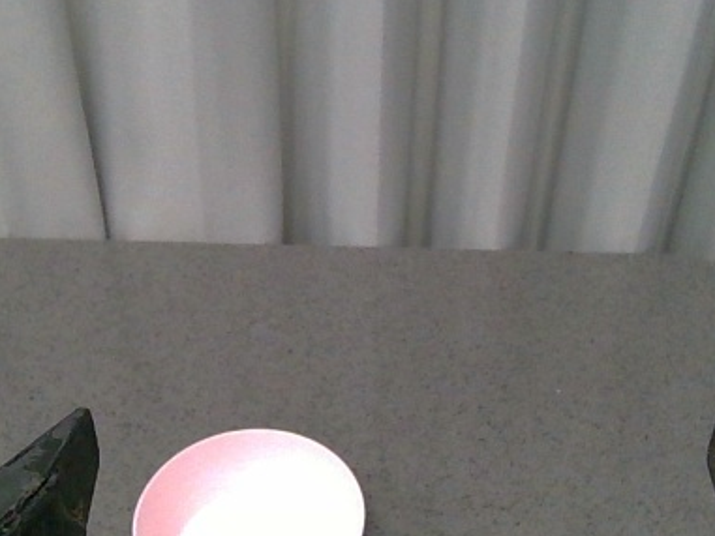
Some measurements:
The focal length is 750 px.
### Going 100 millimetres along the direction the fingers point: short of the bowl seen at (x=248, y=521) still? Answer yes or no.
Yes.

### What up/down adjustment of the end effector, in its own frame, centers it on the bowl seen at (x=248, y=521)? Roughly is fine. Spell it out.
Two hundred eighty-seven millimetres down.

